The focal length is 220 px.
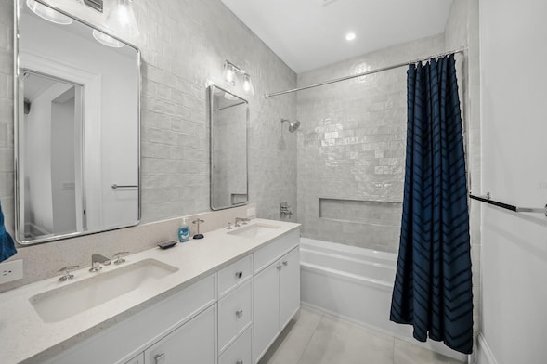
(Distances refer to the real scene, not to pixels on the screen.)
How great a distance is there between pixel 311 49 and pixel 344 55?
439 mm

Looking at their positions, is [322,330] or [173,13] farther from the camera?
[322,330]

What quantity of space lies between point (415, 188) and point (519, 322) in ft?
2.75

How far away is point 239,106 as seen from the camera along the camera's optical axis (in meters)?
2.05

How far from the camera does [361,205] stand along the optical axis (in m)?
2.69

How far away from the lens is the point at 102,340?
66 cm

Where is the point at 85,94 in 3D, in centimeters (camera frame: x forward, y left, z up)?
(109, 94, 44)

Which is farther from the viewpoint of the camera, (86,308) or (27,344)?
(86,308)

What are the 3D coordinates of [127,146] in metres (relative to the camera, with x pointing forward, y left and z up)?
(1.23, 0.83, 0.20)

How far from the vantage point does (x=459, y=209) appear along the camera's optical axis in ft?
4.64

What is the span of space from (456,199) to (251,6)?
224 cm

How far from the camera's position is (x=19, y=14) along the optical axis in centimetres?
89

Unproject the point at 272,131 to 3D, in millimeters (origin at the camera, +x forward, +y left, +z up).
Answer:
(2569, 10, 597)

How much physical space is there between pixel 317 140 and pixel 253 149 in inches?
42.9

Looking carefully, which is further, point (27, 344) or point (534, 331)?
point (534, 331)

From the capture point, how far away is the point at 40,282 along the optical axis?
0.89m

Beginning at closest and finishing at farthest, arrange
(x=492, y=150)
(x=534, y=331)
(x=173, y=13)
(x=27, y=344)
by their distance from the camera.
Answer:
1. (x=27, y=344)
2. (x=534, y=331)
3. (x=492, y=150)
4. (x=173, y=13)

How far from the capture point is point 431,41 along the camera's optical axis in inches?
92.3

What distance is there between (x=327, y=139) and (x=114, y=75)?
2.32 meters

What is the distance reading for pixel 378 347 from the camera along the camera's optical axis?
1.64 metres

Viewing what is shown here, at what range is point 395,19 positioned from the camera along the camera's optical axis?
208 centimetres

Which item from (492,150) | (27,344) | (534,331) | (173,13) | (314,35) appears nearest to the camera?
(27,344)

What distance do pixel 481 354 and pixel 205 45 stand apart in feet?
9.44
